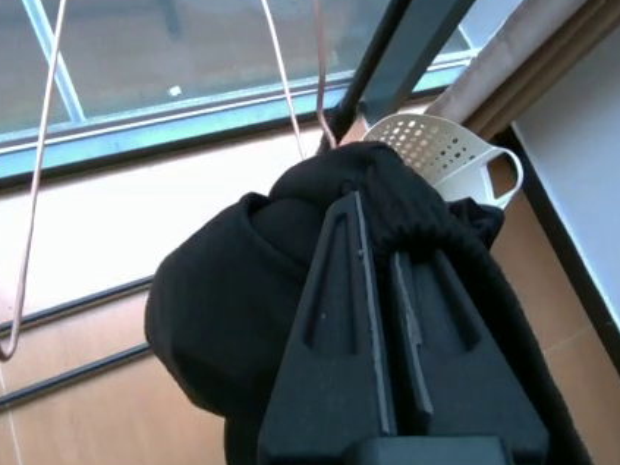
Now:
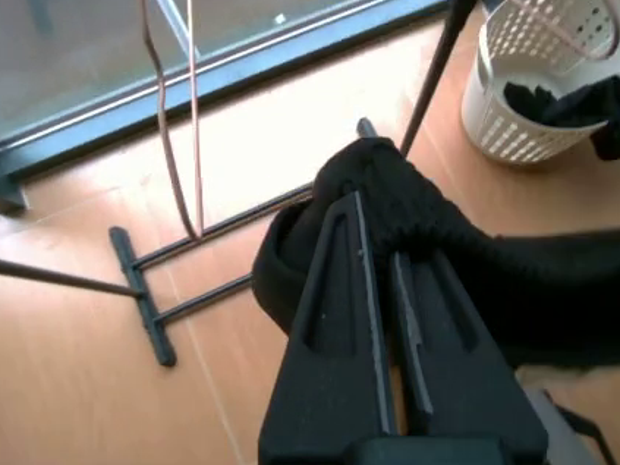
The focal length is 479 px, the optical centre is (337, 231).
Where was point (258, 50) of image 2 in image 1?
[143, 126]
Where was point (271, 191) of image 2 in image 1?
[135, 271]
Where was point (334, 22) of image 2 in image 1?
[226, 111]
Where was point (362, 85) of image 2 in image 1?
[244, 175]
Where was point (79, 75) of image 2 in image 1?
out of view
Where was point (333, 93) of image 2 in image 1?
[214, 178]
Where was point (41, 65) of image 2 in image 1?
out of view
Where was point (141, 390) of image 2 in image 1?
out of view
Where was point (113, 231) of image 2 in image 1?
out of view
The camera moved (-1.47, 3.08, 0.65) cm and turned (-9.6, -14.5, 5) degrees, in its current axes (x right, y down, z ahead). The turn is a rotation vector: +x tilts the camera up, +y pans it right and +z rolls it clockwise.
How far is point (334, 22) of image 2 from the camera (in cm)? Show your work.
In image 1: (226, 111)
Lens distortion: small
Corrected for the turn = (226, 111) rotated by (9.6, 14.5, -5) degrees = (333, 31)
Parallax in y = 31 - 22 = 9 px, too small to triangulate
Depth by eye ≈ 141.7 cm
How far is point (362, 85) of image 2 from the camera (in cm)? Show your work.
In image 1: (244, 175)
Lens distortion: small
Corrected for the turn = (244, 175) rotated by (9.6, 14.5, -5) degrees = (357, 96)
Parallax in y = 96 - 85 = 11 px
Pixels from centre = 96 - 231 = -135 px
Depth = (focal length · move down - pixels from centre · move ahead) / parallax = (479 · 3.08 - (-135) · 0.65) / 11 = (1475.32 - (-87.75)) / 11 = 1563.07 / 11 = 142.1 cm
